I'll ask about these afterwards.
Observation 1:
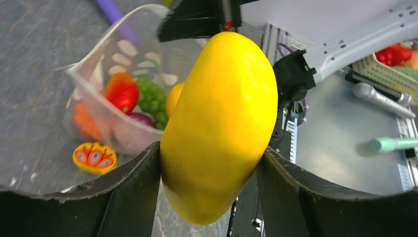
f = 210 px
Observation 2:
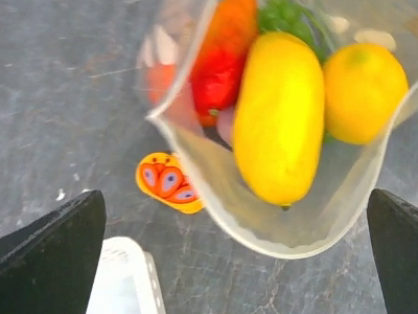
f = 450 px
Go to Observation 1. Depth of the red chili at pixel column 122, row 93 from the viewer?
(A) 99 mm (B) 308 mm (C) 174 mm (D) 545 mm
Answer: (B) 308 mm
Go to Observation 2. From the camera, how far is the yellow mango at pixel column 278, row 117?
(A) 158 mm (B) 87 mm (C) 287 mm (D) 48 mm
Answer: (C) 287 mm
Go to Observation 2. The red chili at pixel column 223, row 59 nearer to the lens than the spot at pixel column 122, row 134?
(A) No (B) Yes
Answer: (B) Yes
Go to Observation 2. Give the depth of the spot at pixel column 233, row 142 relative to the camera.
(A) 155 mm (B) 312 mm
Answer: (B) 312 mm
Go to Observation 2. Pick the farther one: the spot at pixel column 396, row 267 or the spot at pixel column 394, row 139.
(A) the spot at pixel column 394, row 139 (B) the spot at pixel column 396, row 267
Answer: (A) the spot at pixel column 394, row 139
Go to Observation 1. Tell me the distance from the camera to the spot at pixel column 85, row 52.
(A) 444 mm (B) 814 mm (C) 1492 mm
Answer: (A) 444 mm
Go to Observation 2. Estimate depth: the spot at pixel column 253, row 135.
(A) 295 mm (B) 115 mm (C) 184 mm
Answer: (A) 295 mm
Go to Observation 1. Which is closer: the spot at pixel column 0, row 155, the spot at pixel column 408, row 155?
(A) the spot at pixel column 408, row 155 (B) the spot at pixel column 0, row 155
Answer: (B) the spot at pixel column 0, row 155
